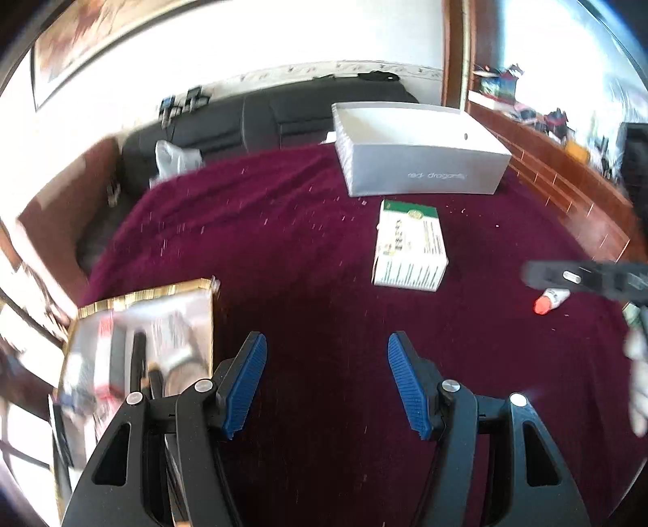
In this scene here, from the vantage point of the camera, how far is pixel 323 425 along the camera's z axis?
6.53 inches

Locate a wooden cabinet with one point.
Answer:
[567,174]

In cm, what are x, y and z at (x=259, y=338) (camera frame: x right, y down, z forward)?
(-2.9, 2.8, 10.6)

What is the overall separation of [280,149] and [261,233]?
30.5 centimetres

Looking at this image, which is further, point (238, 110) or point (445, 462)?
point (238, 110)

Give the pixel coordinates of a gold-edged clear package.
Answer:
(142, 349)

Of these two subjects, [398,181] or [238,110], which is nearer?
[398,181]

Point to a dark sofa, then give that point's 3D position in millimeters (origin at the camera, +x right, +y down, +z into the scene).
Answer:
[263,118], at (-305, -791, 1052)

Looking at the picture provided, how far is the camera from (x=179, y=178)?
48.2 cm

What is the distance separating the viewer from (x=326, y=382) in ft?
0.623

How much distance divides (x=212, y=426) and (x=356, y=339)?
0.554ft

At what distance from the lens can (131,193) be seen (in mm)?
1033

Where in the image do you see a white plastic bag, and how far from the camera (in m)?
(174,156), 0.875 m

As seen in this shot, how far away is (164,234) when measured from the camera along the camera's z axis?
341 mm

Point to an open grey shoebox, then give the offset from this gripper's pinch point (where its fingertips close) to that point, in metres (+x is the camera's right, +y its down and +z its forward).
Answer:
(421, 150), offset (0.136, -0.208, 0.166)

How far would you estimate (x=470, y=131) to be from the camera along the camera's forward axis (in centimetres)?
37.8

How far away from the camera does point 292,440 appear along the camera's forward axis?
0.158 metres

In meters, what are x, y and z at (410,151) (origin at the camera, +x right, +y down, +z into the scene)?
(0.120, -0.170, 0.298)

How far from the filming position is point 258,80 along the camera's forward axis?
1.061m

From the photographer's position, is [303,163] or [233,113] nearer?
[303,163]

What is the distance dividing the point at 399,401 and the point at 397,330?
0.066 metres

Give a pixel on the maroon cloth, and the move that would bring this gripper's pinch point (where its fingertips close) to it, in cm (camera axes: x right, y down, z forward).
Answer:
[284,243], offset (-4.9, -7.3, 17.4)

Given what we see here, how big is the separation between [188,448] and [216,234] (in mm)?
323
